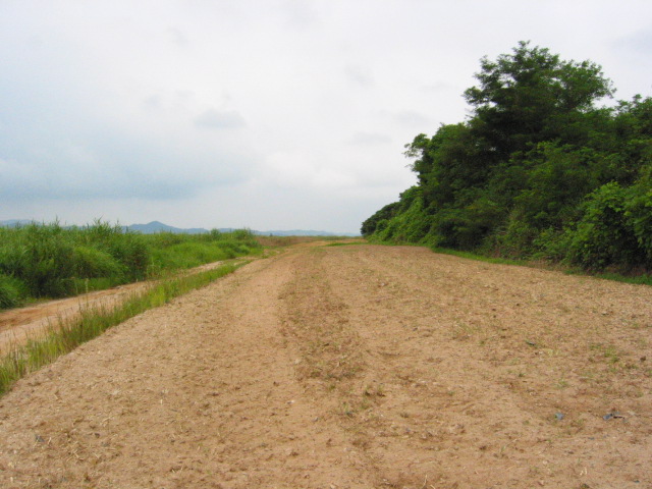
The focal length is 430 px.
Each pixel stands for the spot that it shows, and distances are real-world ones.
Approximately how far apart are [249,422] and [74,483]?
1197 millimetres

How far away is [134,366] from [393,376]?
2.81m

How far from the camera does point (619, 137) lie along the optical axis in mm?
15070

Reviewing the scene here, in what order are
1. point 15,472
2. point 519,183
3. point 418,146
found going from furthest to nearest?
point 418,146 → point 519,183 → point 15,472

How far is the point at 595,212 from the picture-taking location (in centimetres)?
959

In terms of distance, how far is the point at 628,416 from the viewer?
118 inches

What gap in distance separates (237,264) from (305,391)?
591 inches

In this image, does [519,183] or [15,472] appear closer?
[15,472]

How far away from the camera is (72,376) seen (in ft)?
14.4

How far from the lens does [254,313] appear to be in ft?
23.7

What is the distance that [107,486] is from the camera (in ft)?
8.57

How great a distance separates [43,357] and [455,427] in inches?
184

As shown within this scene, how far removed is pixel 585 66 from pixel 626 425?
23100 millimetres

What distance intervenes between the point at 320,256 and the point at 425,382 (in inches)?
598

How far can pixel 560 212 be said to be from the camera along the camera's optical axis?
40.7 ft

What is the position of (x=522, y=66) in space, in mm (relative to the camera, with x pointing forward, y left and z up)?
(17344, -7974, 7228)

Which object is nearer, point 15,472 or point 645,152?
point 15,472

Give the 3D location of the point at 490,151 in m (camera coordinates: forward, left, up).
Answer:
(18.59, -7.17, 4.06)

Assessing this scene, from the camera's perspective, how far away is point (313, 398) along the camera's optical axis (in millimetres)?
3717

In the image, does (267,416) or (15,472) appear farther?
(267,416)

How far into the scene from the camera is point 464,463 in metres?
2.63

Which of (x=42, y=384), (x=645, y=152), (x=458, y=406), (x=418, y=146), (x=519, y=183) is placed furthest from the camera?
(x=418, y=146)

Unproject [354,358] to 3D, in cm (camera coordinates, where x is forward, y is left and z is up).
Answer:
(460, -30, -122)
